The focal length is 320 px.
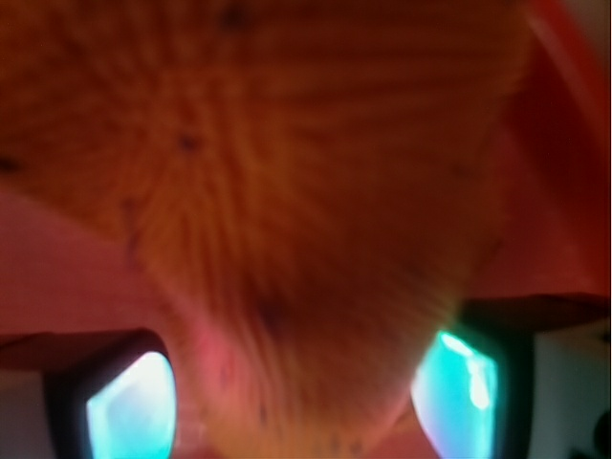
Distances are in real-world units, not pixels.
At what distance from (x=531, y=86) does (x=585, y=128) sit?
2.0 cm

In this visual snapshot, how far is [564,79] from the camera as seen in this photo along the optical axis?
7.2cm

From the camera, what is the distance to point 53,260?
0.267 ft

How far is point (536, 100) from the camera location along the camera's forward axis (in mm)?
73

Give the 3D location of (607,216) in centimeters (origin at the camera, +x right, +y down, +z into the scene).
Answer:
(9.0, -0.5, 8.0)

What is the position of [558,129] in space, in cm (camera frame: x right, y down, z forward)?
(6.9, -2.7, 7.5)

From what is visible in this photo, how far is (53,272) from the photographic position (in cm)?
8.2

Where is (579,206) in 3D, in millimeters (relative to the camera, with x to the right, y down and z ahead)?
(79, -8, 80)

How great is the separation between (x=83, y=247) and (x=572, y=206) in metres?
0.132

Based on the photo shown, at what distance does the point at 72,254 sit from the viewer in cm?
8.1

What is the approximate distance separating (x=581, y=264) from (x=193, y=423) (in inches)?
4.86

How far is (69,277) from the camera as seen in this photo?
0.083m

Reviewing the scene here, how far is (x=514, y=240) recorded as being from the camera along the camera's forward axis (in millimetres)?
82

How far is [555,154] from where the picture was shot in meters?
0.076

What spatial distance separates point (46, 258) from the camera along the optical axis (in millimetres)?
81
